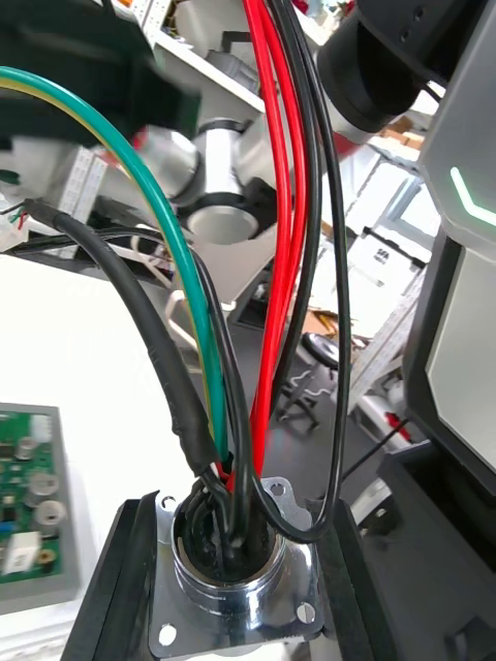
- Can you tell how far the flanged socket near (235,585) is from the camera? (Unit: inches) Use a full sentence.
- Looking through the camera, the flanged socket near (235,585) is about 3.5 in away.
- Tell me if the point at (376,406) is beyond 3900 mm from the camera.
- no
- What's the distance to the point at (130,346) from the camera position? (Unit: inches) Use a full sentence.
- The camera is separated from the point at (130,346) by 31.6 in.
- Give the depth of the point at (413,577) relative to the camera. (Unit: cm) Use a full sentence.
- The distance between the lens and the point at (413,577) is 27.1 cm.
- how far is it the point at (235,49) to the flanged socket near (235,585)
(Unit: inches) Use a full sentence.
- The distance of the point at (235,49) from the flanged socket near (235,585) is about 120.4 in.
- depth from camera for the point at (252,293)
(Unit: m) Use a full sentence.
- The estimated depth of the point at (252,293) from the camera is 3.140 m.
